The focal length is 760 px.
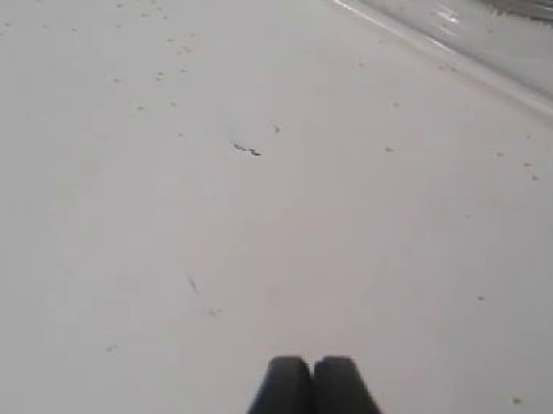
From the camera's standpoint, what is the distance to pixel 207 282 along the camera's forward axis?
0.264 m

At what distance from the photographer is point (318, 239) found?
0.893 feet

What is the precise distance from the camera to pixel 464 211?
0.273 meters

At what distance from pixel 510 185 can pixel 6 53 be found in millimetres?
253

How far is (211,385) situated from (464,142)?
0.139 m

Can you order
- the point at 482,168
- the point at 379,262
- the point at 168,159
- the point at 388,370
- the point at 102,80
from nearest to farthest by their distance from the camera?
1. the point at 388,370
2. the point at 379,262
3. the point at 482,168
4. the point at 168,159
5. the point at 102,80

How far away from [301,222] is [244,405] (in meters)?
0.076

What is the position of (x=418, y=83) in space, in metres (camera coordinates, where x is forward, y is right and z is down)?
(0.327, 0.061, -0.053)

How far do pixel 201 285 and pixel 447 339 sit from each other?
0.086m

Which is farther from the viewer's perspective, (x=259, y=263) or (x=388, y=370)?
(x=259, y=263)

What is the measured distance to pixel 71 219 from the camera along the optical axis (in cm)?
29.5

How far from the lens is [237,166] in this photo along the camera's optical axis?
304 mm

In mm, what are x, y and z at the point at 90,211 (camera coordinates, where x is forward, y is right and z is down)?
(297, -72, 2)

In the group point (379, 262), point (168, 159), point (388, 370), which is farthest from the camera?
point (168, 159)

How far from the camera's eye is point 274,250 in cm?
27.1

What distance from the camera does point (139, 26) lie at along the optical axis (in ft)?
1.259

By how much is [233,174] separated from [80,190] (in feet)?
0.202

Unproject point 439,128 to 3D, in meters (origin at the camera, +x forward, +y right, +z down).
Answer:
(0.305, 0.066, -0.032)

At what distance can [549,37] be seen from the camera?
1.092 feet

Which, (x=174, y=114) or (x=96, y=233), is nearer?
(x=96, y=233)

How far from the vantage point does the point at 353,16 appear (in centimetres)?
36.9

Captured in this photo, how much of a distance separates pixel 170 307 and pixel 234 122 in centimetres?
9.8
